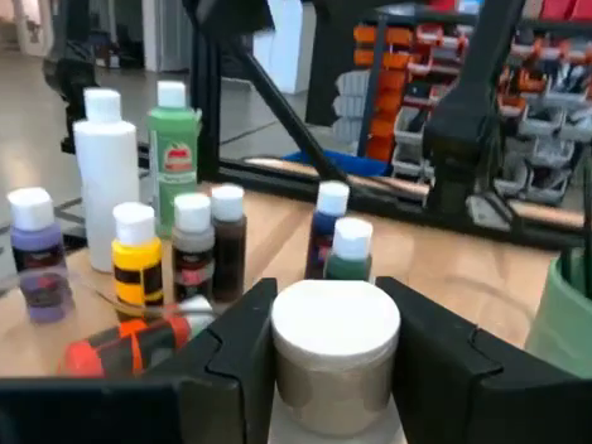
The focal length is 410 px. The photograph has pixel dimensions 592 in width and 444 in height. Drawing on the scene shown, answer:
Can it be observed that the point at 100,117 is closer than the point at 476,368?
No

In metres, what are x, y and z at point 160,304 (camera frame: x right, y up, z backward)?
(-0.102, -0.063, -0.307)

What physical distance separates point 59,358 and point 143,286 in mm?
76

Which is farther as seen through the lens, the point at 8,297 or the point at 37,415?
the point at 8,297

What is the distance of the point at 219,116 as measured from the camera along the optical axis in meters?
0.597

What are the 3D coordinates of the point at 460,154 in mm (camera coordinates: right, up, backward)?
(198, 82, -501)

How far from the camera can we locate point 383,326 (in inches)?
3.35

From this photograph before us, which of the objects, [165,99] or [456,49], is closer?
[165,99]

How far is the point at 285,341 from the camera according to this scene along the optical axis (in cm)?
8.2

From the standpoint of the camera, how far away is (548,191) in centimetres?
184.9

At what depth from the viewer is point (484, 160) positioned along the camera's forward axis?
1.652ft

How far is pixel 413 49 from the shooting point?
6.892 ft

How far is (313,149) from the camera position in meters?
0.569

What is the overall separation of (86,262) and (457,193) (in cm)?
44.3

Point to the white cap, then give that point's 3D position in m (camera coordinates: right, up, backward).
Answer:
(335, 336), at (0.008, -0.023, -0.084)

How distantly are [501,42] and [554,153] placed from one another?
1.556 m

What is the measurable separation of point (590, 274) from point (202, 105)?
0.502m

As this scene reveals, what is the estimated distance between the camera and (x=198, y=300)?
31.0cm
